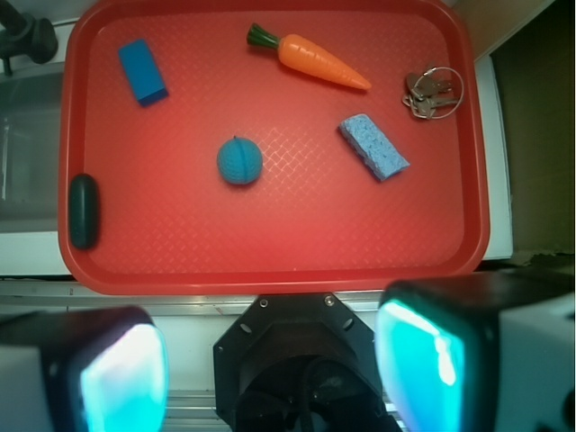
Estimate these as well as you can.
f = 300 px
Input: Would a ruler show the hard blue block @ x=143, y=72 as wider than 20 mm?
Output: yes
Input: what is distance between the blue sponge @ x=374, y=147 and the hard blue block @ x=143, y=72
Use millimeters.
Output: approximately 229 mm
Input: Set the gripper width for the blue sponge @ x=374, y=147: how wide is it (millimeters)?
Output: approximately 29 mm
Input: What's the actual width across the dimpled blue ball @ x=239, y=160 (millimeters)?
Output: approximately 38 mm
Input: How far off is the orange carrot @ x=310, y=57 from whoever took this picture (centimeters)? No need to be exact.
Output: approximately 27 cm
